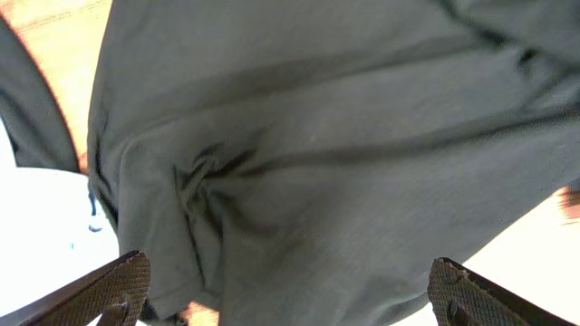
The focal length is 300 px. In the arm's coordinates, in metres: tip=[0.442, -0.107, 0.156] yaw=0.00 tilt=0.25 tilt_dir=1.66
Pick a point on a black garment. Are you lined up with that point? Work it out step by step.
Black garment: at (41, 140)
Going straight down, the gripper lands at: (295, 164)
Gap right in the image: about -0.210 m
Gap up in the image: about 0.020 m
Image right, in the arm's axes = (cos(yaw), sin(yaw)) = (cos(0.00), sin(0.00)) = (1.000, 0.000)
Image up, in the arm's axes = (-sin(yaw), cos(yaw)) = (0.000, 1.000)
Move = gap right * image right + gap up * image up = -0.210 * (1.000, 0.000) + 0.020 * (0.000, 1.000) = (-0.210, 0.020) m
New position = tip + move = (0.442, -0.107) + (-0.210, 0.020) = (0.232, -0.087) m
Length of the move = sqrt((-0.210)^2 + 0.020^2) = 0.211 m
Lined up (within 0.02 m)? 0.211 >= 0.02, so no
